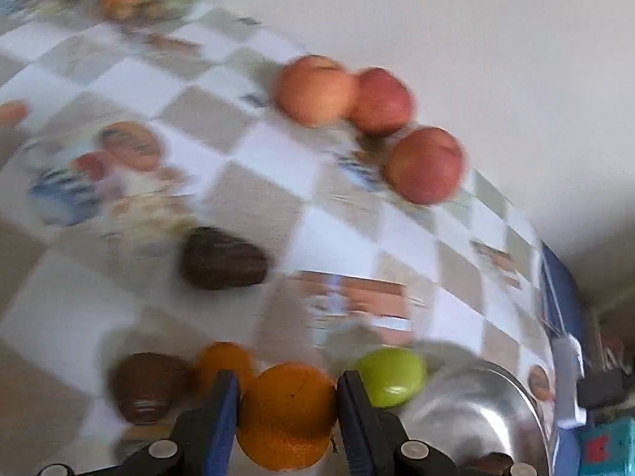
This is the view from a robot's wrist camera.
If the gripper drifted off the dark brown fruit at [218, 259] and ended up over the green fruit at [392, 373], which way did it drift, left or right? right
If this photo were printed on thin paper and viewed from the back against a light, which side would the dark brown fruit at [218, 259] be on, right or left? right
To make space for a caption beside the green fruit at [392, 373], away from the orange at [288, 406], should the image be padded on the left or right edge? right
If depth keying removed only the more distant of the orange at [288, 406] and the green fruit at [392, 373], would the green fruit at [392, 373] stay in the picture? no
